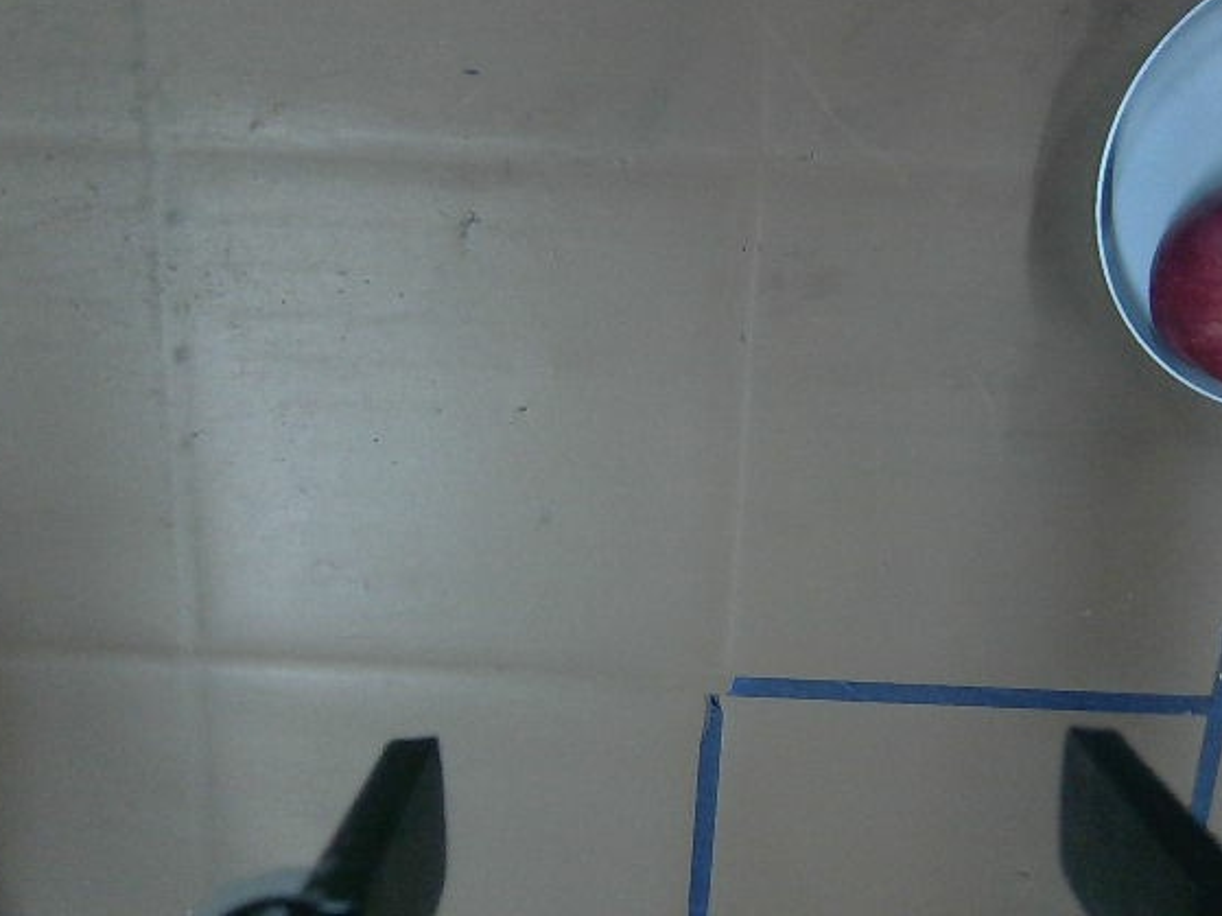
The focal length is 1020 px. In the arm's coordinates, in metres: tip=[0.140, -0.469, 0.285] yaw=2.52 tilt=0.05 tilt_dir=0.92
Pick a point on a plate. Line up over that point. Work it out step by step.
Plate: pixel (1159, 195)
Spot straight below the gripper: (704, 424)
Gap right in the image ≈ 0.186 m
Gap up in the image ≈ 0.093 m
Image right, in the arm's axes = (cos(yaw), sin(yaw)) = (cos(2.52), sin(2.52)) = (-0.813, 0.582)
Image up, in the arm's axes = (-sin(yaw), cos(yaw)) = (-0.582, -0.813)
Move = gap right × image right + gap up × image up = 0.186 × (-0.813, 0.582) + 0.093 × (-0.582, -0.813) = (-0.205, 0.033) m
Target = tip + move = (0.140, -0.469) + (-0.205, 0.033) = (-0.065, -0.436) m
Length of the move = √((-0.205)² + 0.033²) = 0.208 m
Lined up to begin with (within 0.02 m)? 0.208 ≥ 0.02, so no
